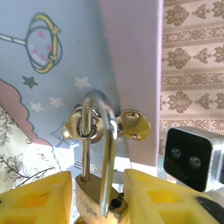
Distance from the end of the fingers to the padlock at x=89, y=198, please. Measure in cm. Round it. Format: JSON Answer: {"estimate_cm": 1}
